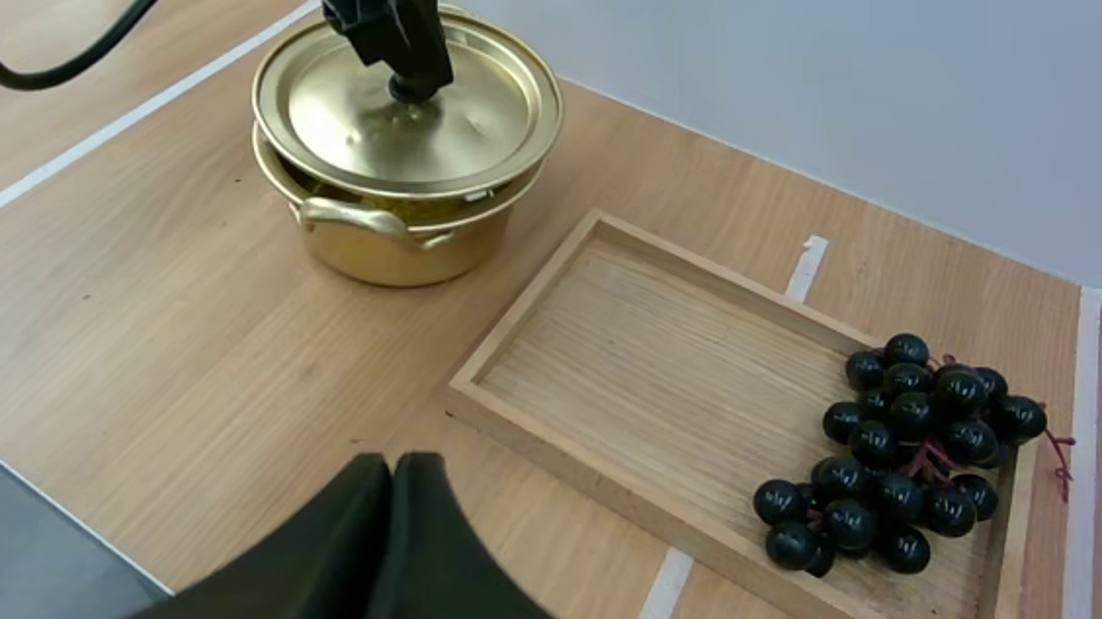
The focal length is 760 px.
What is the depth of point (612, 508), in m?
0.36
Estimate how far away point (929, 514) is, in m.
0.32
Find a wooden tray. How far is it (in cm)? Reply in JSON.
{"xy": [657, 379], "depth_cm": 40.0}
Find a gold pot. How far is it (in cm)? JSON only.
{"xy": [401, 190], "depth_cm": 36.8}
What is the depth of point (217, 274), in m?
0.44
